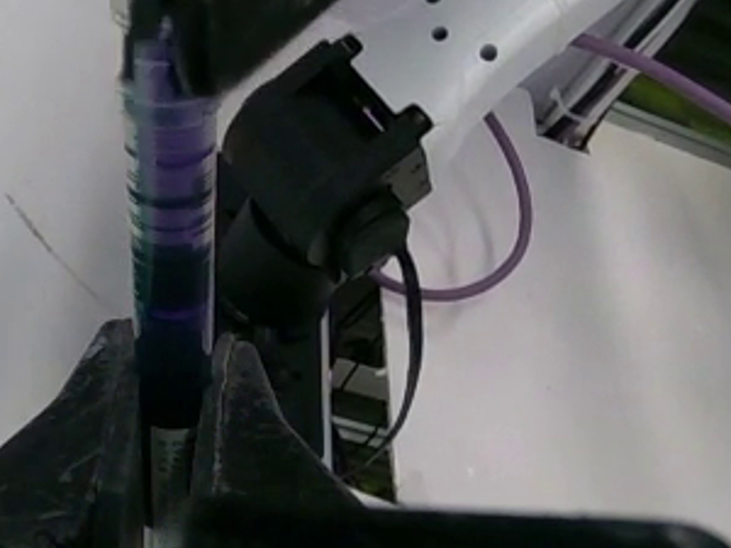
Question: Measure the straight-line distance from the point at 257,98 to the point at 25,546. (Unit: centimetres) Round it.
Answer: 37

Question: Please report the distance between the lens and the point at 142,57. (Unit: centimetres) Round it.
Answer: 9

Question: Give the depth of the point at 549,261 relative to the camera. (Unit: centimetres) Round it.
Answer: 68

Question: Camera distance of the point at 508,388? (Unit: centimetres) Round it.
Answer: 58

Question: In the actual world, the point at 508,388 is how far from the point at 142,57? (Unit: centimetres) Round it.
Answer: 50

